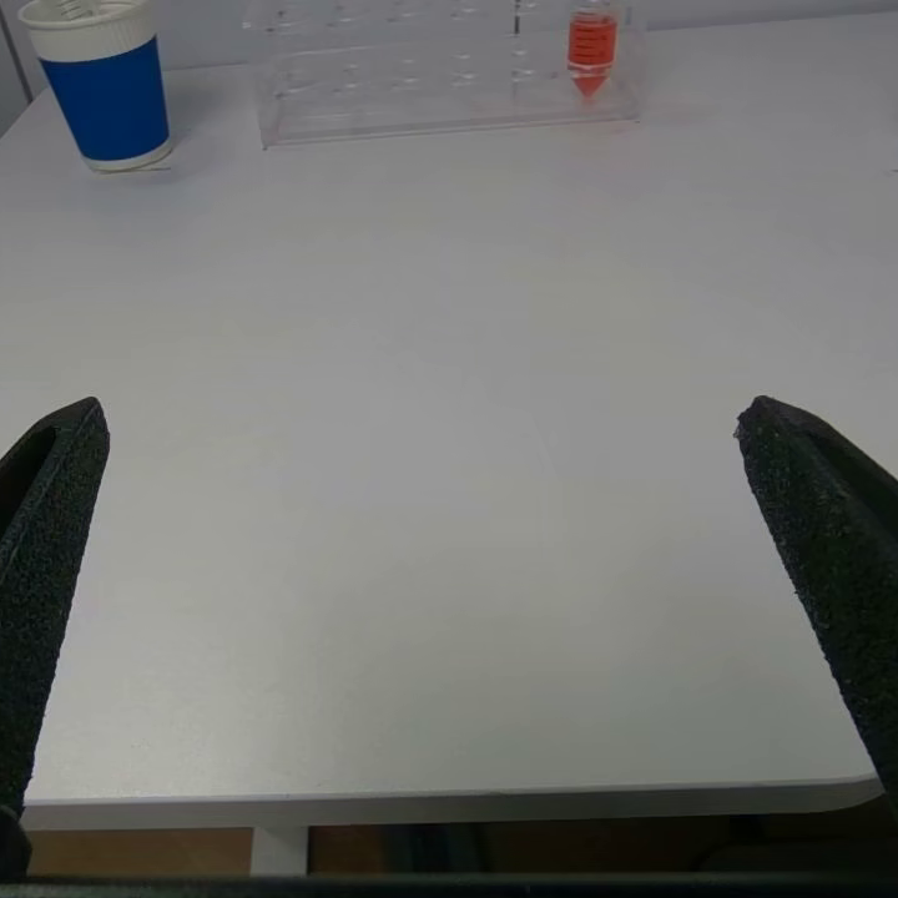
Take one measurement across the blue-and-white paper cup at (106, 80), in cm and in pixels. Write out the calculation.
Real size ≈ 6.6 cm
Edges: (52, 89), (160, 73)
Apparent size = √((160 - 52)² + (89 - 73)²) = 109 px
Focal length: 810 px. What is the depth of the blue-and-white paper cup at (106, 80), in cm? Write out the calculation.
Depth = focal length × real size / apparent size = 810 × 6.6 / 109 = 49.0 cm
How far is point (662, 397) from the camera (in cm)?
31.4
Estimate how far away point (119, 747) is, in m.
0.23
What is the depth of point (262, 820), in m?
0.22
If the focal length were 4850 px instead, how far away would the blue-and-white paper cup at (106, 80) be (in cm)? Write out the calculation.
Depth = focal length × real size / apparent size = 4850 × 6.6 / 109 = 293.7 cm
